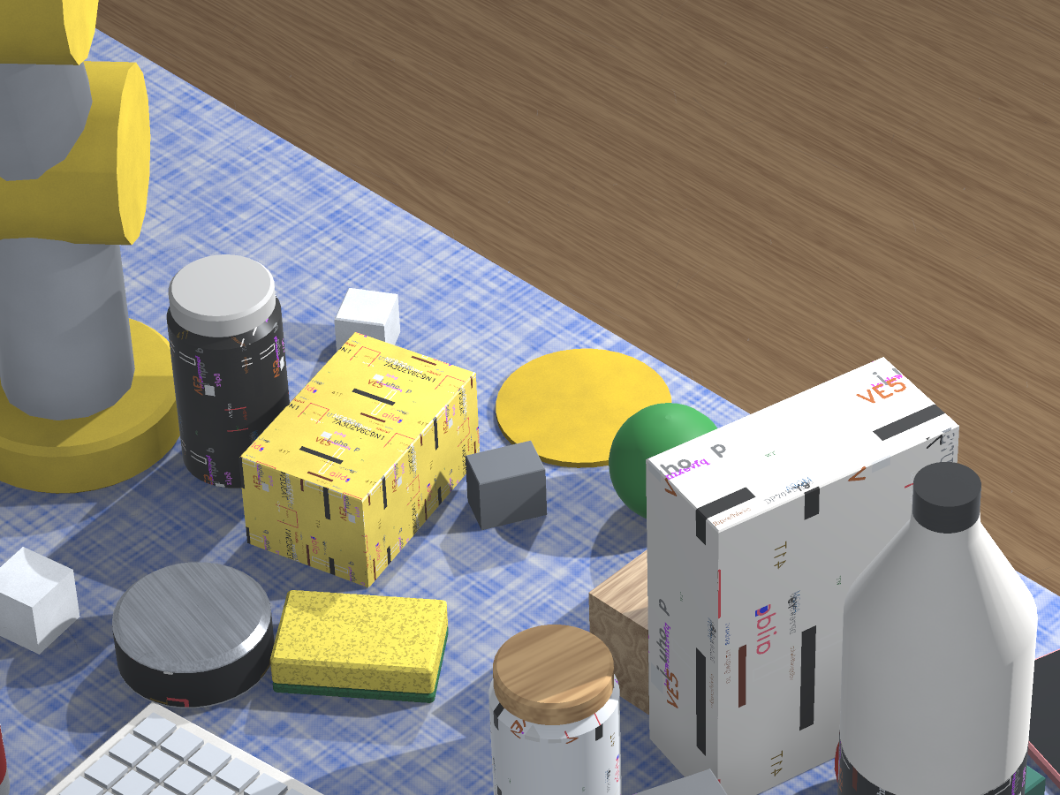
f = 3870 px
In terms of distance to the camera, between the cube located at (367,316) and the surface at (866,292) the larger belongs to the surface at (866,292).
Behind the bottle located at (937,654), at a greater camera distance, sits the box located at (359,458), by 39 cm.
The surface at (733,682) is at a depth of 193 cm.
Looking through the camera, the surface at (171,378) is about 221 cm away.
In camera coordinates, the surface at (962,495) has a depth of 170 cm.
